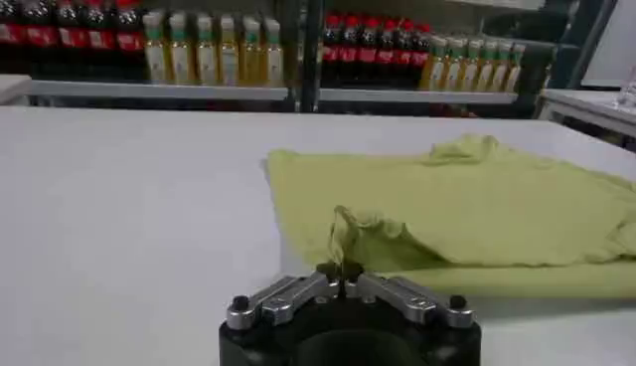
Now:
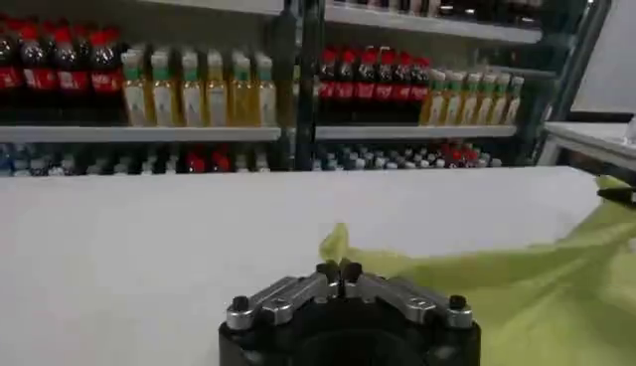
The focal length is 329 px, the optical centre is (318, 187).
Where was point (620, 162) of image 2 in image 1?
[606, 123]
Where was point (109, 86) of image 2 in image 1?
[133, 45]
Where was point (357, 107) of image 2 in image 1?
[359, 71]
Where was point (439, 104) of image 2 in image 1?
[440, 70]
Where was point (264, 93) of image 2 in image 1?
[273, 56]
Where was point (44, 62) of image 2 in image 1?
[76, 22]
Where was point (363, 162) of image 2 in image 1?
hidden
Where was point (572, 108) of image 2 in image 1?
[584, 82]
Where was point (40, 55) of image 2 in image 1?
[73, 15]
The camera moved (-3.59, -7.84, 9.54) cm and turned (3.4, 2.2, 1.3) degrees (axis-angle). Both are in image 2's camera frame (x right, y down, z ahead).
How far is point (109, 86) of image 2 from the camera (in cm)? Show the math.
Match in image 1: (133, 45)
Lens distortion: small
Corrected for the turn = (133, 45) rotated by (-3.4, -2.2, -1.3) degrees = (118, 69)
Parallax in y = 69 - 86 = -17 px
Pixels from centre = 69 - 187 = -118 px
Depth = (focal length * move down - pixels from centre * move ahead) / parallax = (329 * (-7.84) - (-118) * 9.54) / (-17) = (-2579.36 - (-1125.72)) / (-17) = -1453.64 / (-17) = 85.5 cm
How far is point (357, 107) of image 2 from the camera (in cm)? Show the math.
Match in image 1: (359, 71)
Lens distortion: small
Corrected for the turn = (359, 71) rotated by (-3.4, -2.2, -1.3) degrees = (343, 92)
Parallax in y = 92 - 107 = -15 px
Pixels from centre = 92 - 187 = -95 px
Depth = (focal length * move down - pixels from centre * move ahead) / parallax = (329 * (-7.84) - (-95) * 9.54) / (-15) = (-2579.36 - (-906.3)) / (-15) = -1673.06 / (-15) = 111.5 cm
